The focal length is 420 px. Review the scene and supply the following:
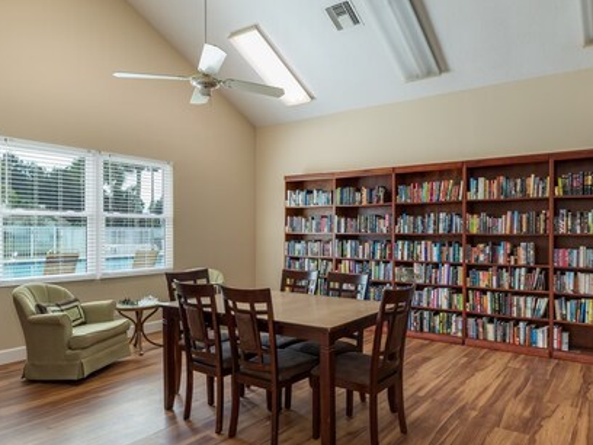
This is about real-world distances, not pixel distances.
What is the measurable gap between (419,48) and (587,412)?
3875 millimetres

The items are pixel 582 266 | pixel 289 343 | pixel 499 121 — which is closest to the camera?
pixel 289 343

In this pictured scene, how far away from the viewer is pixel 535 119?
444 cm

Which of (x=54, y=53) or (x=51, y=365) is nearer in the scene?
(x=51, y=365)

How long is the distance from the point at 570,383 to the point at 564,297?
1010 mm

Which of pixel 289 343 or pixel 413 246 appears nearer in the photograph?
pixel 289 343

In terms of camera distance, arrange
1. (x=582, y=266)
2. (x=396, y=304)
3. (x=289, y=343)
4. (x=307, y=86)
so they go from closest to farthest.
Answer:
(x=396, y=304) < (x=289, y=343) < (x=582, y=266) < (x=307, y=86)

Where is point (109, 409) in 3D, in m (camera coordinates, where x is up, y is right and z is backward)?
(-1.38, -1.34, -3.30)

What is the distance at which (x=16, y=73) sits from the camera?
4703 mm

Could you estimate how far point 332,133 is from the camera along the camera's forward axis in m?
6.21

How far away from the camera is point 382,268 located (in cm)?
544

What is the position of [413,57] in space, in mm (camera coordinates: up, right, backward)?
(1881, 1361, -4771)

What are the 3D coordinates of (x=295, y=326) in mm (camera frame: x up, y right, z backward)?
(-610, 11, -2481)

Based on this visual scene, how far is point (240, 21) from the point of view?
17.3 ft

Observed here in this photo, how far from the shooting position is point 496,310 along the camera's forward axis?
4.43 meters

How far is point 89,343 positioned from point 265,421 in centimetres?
191

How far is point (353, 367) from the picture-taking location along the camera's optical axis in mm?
2589

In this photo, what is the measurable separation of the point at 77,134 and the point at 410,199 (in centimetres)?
386

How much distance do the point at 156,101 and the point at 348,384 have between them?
4.62 meters

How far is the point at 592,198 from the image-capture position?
157 inches

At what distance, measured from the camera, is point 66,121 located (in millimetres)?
5022

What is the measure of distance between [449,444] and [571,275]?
2532 millimetres

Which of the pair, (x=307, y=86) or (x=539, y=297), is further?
(x=307, y=86)
